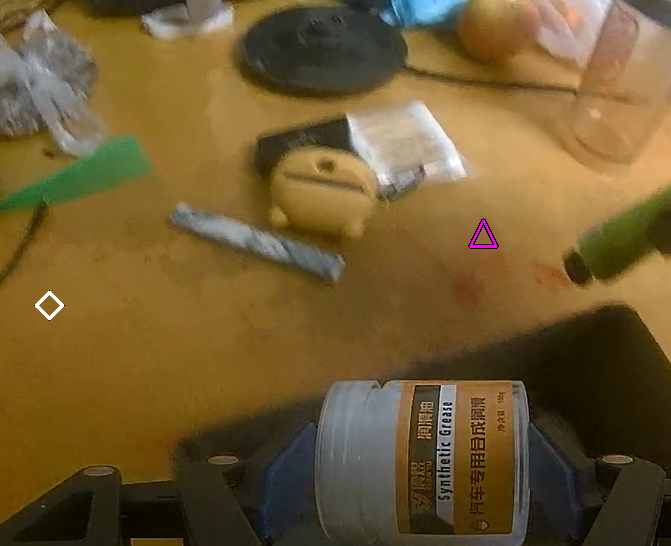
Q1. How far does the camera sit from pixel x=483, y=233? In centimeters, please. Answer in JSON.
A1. {"result_cm": 35.4}

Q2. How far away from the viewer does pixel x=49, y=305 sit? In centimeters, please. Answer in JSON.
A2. {"result_cm": 30.2}

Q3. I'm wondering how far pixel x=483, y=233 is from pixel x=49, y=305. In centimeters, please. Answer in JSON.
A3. {"result_cm": 27.0}

